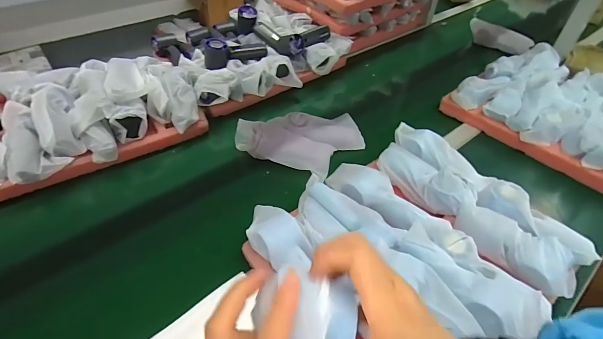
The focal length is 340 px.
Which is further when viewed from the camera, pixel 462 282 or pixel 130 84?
pixel 130 84

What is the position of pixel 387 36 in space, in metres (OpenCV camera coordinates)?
(0.278, -0.431, 1.107)

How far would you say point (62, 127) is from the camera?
0.641 m

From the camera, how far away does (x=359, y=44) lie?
1.038 metres

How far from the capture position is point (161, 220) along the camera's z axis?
0.562 meters

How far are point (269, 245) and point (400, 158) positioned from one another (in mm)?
290

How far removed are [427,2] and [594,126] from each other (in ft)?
2.220

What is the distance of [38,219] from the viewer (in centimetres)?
64.2

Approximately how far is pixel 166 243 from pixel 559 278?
56.4cm

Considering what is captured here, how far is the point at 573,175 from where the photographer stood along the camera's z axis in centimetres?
65.6

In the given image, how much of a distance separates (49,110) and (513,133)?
915 millimetres

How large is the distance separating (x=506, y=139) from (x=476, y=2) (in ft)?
3.149

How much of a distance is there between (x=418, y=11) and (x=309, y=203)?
0.970 meters

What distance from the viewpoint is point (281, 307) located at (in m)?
0.199

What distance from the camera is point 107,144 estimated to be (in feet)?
2.021

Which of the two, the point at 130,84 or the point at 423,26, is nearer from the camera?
the point at 130,84

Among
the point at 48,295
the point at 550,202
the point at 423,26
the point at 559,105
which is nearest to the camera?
the point at 48,295

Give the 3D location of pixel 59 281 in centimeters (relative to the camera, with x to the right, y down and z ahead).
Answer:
(-35.6, 16.5, 50.3)

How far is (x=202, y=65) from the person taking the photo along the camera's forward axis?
84.0 centimetres

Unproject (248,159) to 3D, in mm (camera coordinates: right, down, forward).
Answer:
(-106, -20, 688)

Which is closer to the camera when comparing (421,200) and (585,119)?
(421,200)

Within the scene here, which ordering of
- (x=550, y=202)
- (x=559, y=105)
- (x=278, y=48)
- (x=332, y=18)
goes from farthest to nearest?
(x=332, y=18)
(x=278, y=48)
(x=559, y=105)
(x=550, y=202)

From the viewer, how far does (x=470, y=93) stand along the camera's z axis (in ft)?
2.558
